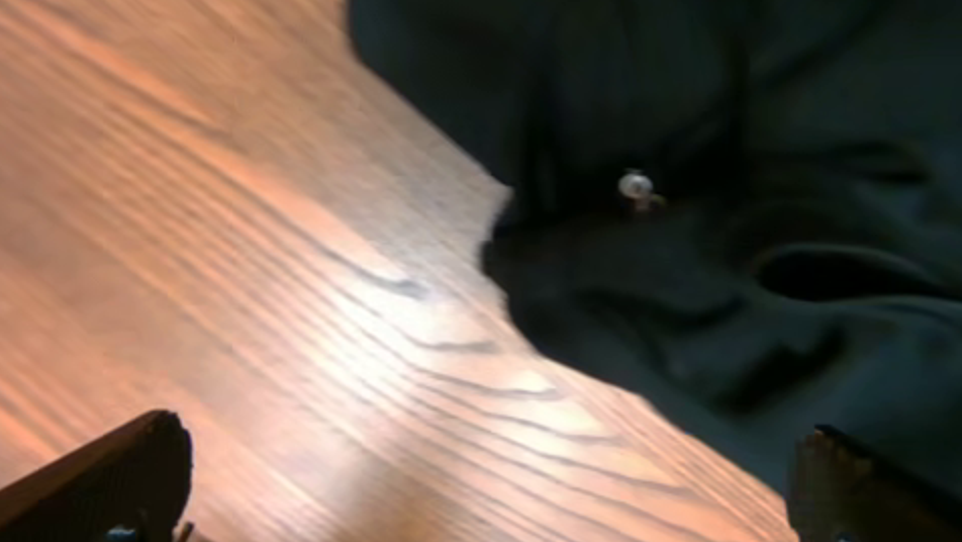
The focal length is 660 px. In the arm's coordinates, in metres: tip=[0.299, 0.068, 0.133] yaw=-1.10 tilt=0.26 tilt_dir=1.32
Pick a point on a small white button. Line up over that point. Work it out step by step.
Small white button: at (637, 187)
Going straight down, the gripper lands at: (570, 202)
Gap right in the image ~ 0.022 m
Gap up in the image ~ 0.007 m
Image right, in the arm's axes = (cos(yaw), sin(yaw)) = (cos(-1.10), sin(-1.10)) = (0.454, -0.891)
Image up, in the arm's axes = (-sin(yaw), cos(yaw)) = (0.891, 0.454)
Move = gap right * image right + gap up * image up = 0.022 * (0.454, -0.891) + 0.007 * (0.891, 0.454) = (0.016, -0.016) m
Target = tip + move = (0.299, 0.068) + (0.016, -0.016) = (0.315, 0.052) m
Length of the move = sqrt(0.016**2 + (-0.016)**2) = 0.023 m
Lined up before moving (within 0.02 m)? 0.023 >= 0.02, so no
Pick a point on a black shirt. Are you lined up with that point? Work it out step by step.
Black shirt: at (817, 116)
Going straight down, the gripper lands at: (570, 202)
Gap right in the image ~ 0.076 m
Gap up in the image ~ 0.032 m
Image right, in the arm's axes = (cos(yaw), sin(yaw)) = (cos(-1.10), sin(-1.10)) = (0.454, -0.891)
Image up, in the arm's axes = (-sin(yaw), cos(yaw)) = (0.891, 0.454)
Move = gap right * image right + gap up * image up = 0.076 * (0.454, -0.891) + 0.032 * (0.891, 0.454) = (0.063, -0.053) m
Target = tip + move = (0.299, 0.068) + (0.063, -0.053) = (0.362, 0.015) m
Length of the move = sqrt(0.063**2 + (-0.053)**2) = 0.082 m
Lined up (within 0.02 m)? 0.082 >= 0.02, so no
